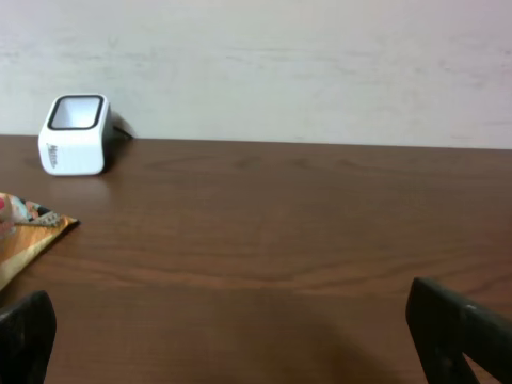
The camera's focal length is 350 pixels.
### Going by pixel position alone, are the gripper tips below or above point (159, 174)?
The gripper tips appear below point (159, 174) in the camera image.

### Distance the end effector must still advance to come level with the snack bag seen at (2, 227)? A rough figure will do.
I'd say 0.19m.

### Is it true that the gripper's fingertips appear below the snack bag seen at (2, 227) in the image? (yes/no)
Yes.

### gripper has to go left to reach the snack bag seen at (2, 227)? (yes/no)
yes

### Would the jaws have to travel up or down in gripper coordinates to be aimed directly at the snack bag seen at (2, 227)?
It's down.

